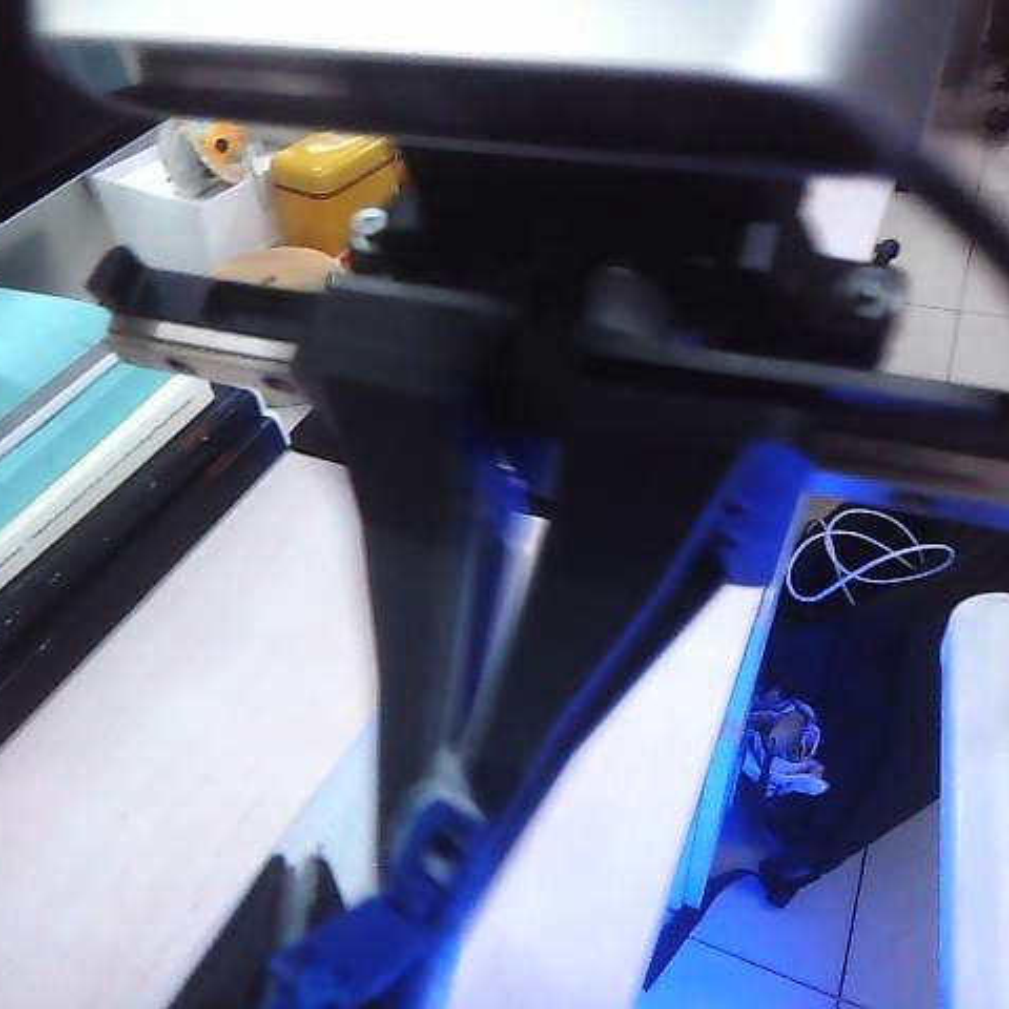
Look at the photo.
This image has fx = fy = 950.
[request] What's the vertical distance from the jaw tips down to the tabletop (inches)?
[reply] 11.8
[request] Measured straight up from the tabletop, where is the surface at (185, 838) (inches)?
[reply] 0.0
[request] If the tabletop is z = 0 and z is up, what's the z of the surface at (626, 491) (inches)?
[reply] 12.3
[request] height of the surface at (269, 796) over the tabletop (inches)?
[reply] 0.0
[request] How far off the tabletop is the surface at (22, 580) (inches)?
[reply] 1.8
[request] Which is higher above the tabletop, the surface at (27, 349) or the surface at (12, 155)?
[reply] surface at (12, 155)
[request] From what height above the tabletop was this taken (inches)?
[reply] 15.3
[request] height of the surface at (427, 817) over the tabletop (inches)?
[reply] 11.1
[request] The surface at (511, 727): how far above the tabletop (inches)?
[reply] 11.4
